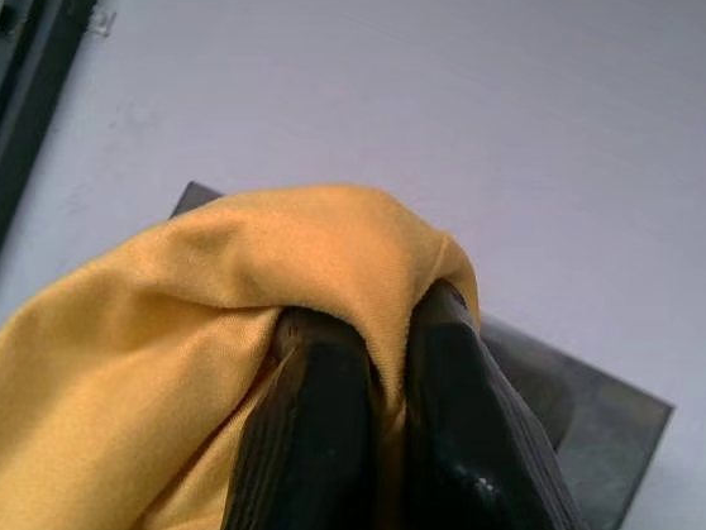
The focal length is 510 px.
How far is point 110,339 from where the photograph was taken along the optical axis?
0.313 feet

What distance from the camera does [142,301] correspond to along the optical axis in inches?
3.73

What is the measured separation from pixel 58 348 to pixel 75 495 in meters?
0.030

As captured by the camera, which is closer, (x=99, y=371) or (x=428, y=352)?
(x=428, y=352)

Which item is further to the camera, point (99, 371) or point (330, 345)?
point (99, 371)

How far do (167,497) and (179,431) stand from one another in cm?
1.2

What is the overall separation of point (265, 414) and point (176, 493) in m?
0.032

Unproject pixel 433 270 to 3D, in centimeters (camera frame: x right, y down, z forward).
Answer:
(1.3, 0.1, 8.5)

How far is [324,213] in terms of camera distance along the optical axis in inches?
3.46

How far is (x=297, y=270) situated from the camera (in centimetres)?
8.1

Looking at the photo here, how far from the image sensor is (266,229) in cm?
8.8

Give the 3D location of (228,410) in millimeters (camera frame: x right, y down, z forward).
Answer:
(-21, 25, 86)

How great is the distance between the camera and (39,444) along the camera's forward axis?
0.088 metres

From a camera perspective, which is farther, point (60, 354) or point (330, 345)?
point (60, 354)

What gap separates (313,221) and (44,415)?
0.061 meters

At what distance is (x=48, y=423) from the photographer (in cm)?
9.1

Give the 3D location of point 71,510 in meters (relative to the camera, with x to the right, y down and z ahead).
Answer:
(-0.044, 0.038, 0.078)

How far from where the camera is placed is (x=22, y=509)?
8.1 cm

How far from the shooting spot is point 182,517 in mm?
82
